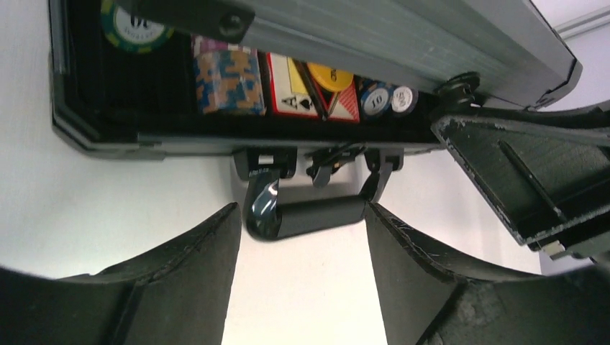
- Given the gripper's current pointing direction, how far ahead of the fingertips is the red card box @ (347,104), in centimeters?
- 11.5 centimeters.
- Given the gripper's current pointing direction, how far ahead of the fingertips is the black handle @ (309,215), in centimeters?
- 4.1 centimeters.
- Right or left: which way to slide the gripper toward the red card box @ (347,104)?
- Right.
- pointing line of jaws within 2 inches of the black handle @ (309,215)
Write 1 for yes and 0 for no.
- 0
